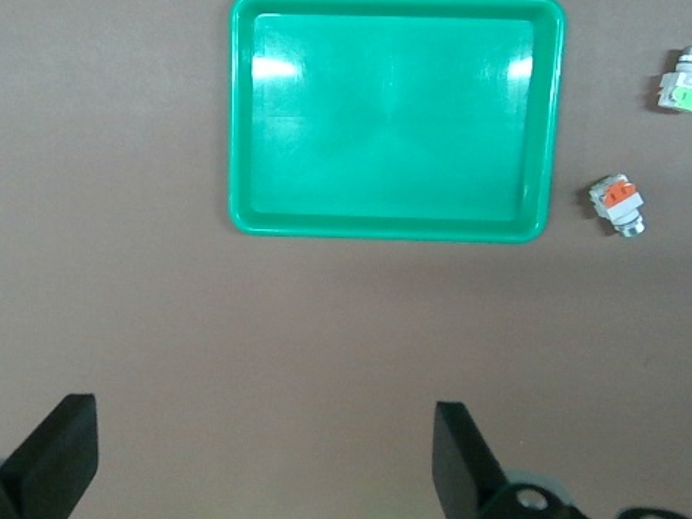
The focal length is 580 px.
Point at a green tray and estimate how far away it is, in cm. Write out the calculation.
Pixel: (394, 114)
Endpoints: (231, 113), (554, 119)
Apparent size = sqrt((554 - 231)^2 + (119 - 113)^2) = 323 px
True size: about 33.4 cm
Distance = focal length * true size / apparent size = 580 * 33.4 / 323 = 60.0 cm
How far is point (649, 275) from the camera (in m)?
0.63
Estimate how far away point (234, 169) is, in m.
0.61
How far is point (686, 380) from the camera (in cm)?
65.4
